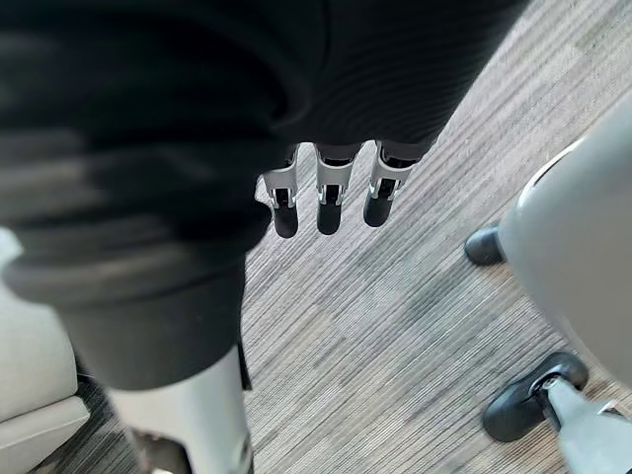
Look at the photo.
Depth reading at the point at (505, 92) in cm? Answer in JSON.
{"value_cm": 51.2}
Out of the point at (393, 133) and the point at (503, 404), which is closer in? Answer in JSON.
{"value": "point at (393, 133)"}
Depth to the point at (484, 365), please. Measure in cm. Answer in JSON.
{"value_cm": 51.2}
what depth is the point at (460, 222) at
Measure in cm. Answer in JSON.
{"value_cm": 53.2}
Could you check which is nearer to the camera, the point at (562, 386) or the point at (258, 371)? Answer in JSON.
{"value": "point at (562, 386)"}
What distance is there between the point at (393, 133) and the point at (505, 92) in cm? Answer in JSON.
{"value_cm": 59.5}
